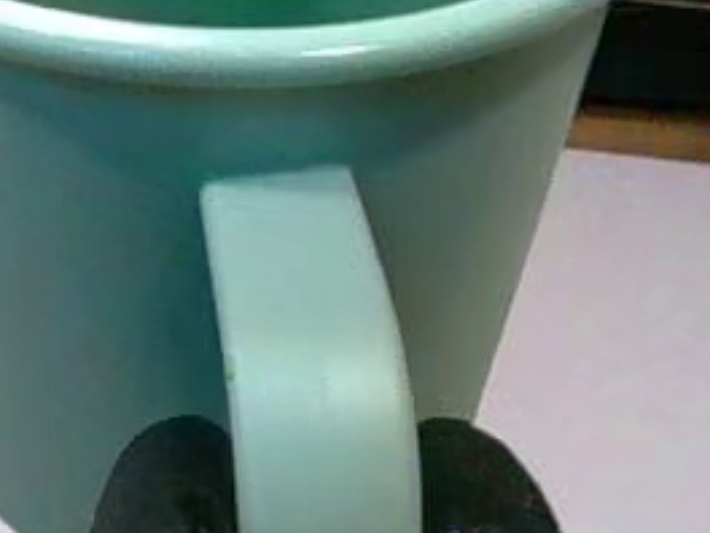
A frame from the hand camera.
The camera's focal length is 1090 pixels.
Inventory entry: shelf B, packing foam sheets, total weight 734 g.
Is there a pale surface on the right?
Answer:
Yes, there is a pale, slightly pinkish surface on the right.
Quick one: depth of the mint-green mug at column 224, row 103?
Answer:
8.1 cm
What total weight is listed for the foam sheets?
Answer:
734 g
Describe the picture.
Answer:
A close-up of a pale green mug with its handle facing the camera, two dark rounded gripper tips on either side of the handle, and a pale flat surface to the right.
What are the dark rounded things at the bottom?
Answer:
Probably the gripper's fingertips.
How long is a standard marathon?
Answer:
A standard marathon is about 42.2 kilometres long.
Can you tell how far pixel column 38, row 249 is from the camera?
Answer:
9.6 cm
